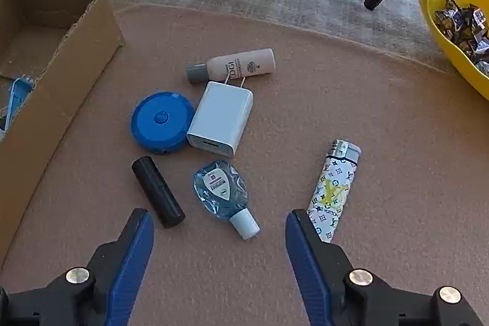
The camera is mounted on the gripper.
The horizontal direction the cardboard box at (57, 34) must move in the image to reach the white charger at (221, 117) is right.
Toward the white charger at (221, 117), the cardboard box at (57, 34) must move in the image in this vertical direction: down.
